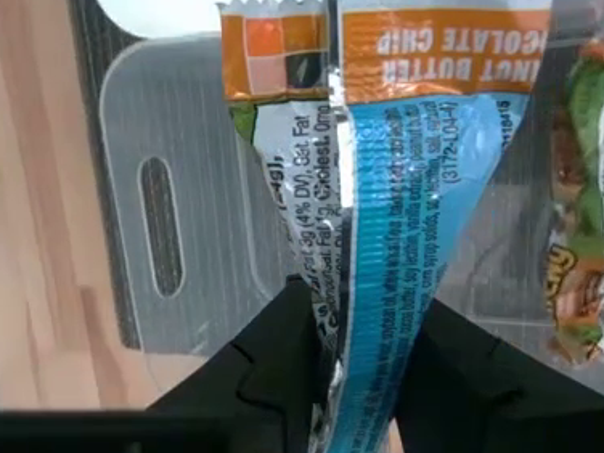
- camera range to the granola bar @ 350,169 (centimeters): 6.8
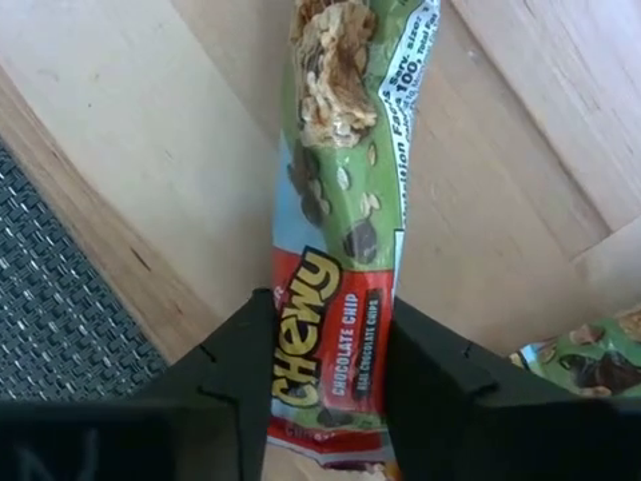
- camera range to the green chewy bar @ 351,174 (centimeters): 8.1
